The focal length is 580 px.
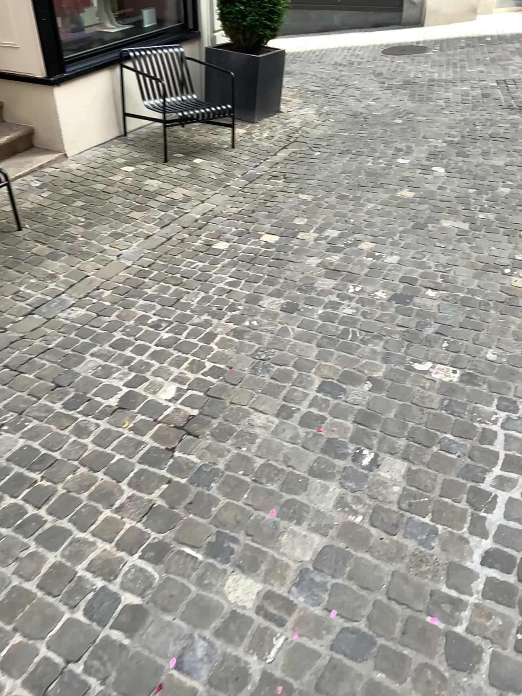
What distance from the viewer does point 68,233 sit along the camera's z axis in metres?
3.63

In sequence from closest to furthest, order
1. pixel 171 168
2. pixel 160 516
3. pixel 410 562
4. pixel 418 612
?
pixel 418 612
pixel 410 562
pixel 160 516
pixel 171 168

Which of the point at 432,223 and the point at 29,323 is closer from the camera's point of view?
the point at 29,323

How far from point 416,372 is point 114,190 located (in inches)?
112

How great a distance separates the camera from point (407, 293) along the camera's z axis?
2943 millimetres

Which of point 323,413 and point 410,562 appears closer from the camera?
point 410,562

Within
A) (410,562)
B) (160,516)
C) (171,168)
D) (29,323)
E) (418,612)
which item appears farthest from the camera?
(171,168)

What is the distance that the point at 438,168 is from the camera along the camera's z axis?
463 centimetres

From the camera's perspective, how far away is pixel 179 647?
4.80 feet

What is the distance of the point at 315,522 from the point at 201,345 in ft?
3.61

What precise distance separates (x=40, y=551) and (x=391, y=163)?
163 inches

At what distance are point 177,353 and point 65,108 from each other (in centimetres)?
294

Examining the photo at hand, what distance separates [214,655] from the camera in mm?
1444

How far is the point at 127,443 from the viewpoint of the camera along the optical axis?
211cm

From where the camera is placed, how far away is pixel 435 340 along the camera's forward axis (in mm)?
2584

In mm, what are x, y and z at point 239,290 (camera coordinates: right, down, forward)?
(-109, -262, 3049)

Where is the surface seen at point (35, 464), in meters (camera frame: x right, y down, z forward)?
(-0.79, 0.44, 2.02)

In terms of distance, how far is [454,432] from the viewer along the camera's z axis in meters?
2.08

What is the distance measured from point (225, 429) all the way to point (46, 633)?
2.90 ft

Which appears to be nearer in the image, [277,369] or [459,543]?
[459,543]

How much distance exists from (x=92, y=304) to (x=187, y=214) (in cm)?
124

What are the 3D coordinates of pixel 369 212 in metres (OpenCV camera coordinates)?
(0.74, -0.86, 3.88)

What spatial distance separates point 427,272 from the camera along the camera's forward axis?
3133 mm
